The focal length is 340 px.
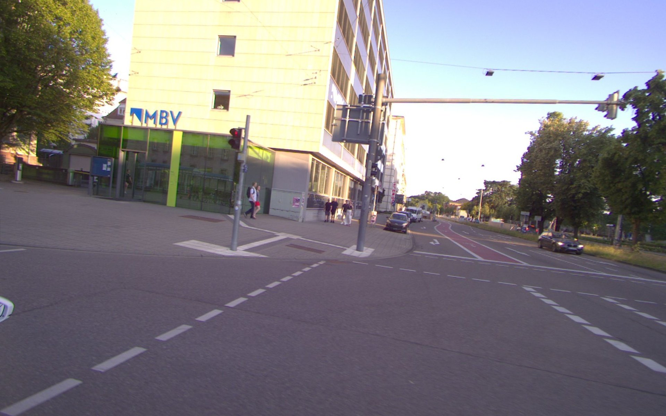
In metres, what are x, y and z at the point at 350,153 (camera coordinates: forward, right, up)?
(31.52, 1.43, 5.63)

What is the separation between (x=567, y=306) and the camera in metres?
7.75

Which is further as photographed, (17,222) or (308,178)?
(308,178)

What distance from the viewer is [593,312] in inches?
293

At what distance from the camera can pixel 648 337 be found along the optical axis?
5900 mm

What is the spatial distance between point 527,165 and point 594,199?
517 inches

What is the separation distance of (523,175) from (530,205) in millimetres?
8865

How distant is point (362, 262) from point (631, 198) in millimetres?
38232

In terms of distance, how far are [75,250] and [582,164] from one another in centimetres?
5653

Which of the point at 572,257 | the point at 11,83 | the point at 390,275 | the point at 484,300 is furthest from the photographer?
the point at 572,257

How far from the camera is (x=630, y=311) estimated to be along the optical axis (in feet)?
26.0

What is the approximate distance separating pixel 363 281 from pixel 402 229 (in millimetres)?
19660

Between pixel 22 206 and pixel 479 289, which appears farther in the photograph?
pixel 22 206

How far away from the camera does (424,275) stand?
383 inches

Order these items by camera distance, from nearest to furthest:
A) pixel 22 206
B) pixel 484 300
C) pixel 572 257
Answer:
pixel 484 300 < pixel 22 206 < pixel 572 257

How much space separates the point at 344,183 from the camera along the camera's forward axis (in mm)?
34200

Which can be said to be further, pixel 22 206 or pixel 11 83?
pixel 11 83

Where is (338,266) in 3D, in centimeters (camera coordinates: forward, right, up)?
(963, 11, -133)

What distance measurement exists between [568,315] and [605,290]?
18.0 ft

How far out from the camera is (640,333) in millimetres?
6032

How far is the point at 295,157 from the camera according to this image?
69.5 ft

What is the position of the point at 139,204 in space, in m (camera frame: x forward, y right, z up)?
(17.85, -10.16, 0.67)

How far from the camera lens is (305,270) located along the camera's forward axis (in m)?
8.31
